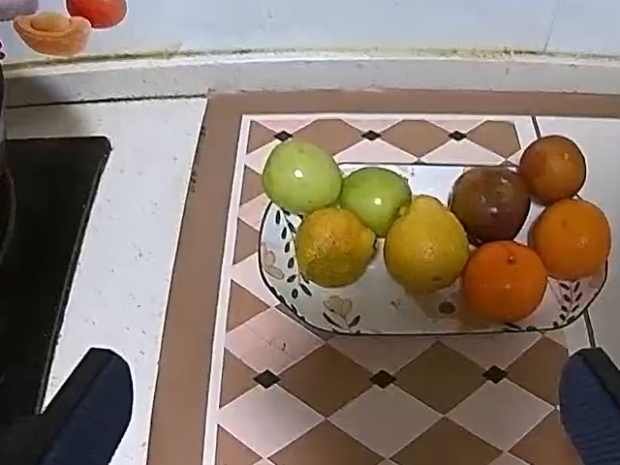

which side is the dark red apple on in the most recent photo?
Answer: right
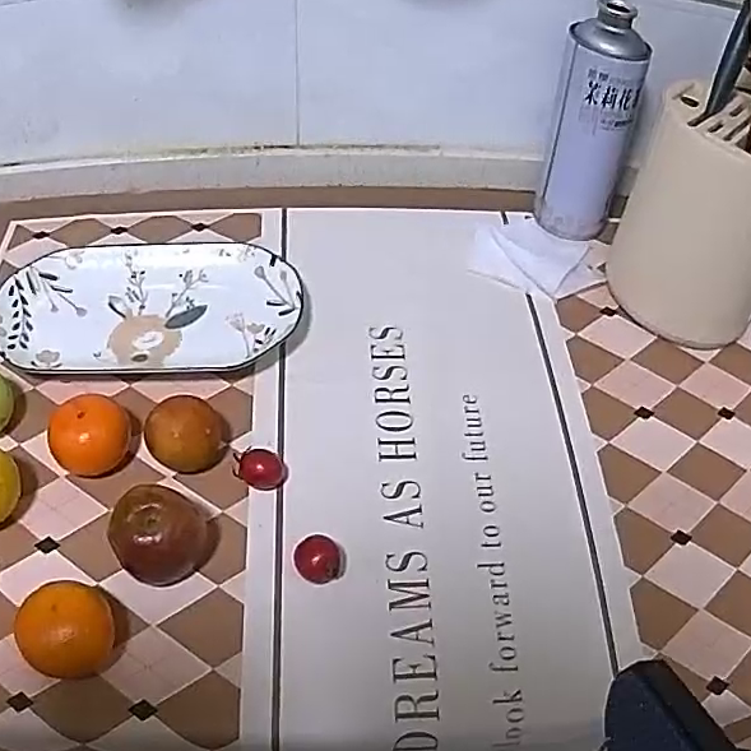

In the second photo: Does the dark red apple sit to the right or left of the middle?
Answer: left
